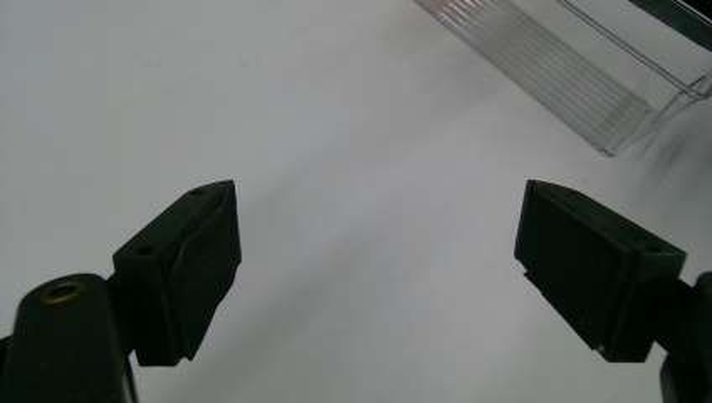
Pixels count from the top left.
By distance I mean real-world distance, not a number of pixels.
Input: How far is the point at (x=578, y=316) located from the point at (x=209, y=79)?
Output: 0.264 meters
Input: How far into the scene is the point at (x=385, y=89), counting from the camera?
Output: 0.287 meters
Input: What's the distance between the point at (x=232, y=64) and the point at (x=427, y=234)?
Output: 0.188 meters
